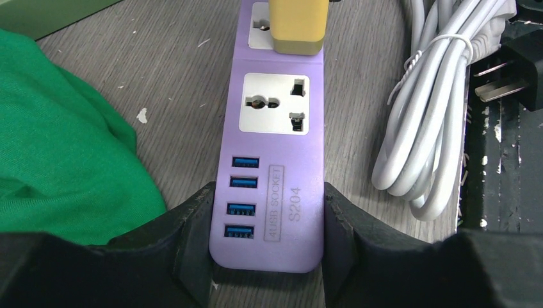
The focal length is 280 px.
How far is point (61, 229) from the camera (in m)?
0.12
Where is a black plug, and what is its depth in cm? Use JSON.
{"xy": [519, 83], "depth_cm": 15.0}
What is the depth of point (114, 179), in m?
0.14
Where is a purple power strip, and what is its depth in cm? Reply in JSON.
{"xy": [266, 237], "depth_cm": 11.5}
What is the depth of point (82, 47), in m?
0.19
